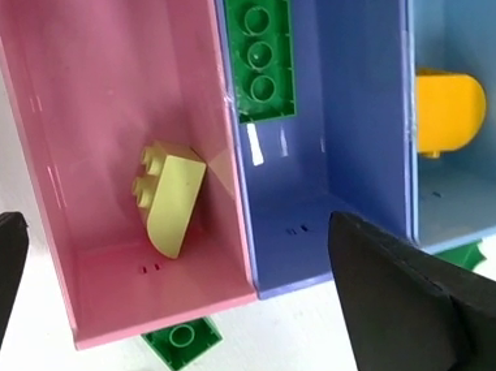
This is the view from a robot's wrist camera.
<question>Want the yellow brick near (448, 112) farther from the image centre? Push it from which side, left or right?</question>
<answer>Left</answer>
<question>If the arm is centered on the dark green brick near (257, 51) and needs to be centered on the yellow brick near (448, 112), does it move right or left in the camera view?</question>
<answer>Right</answer>
<question>From the camera's view, which side of the pale yellow-green brick near (169, 193) faces away from the dark green brick near (257, 51), left or right, so a sideways reach there won't hit the dark green brick near (257, 51)?</question>
<answer>Left</answer>
<question>To put the pink tray near (73, 44) dead centre, is aiming the camera a bit more to the left the correct fix?</question>
<answer>Yes</answer>
<question>Which half, top or bottom, does the pale yellow-green brick near (169, 193) occupy after the frame is given a three-quarter turn clockwise?</question>
<answer>Bottom</answer>
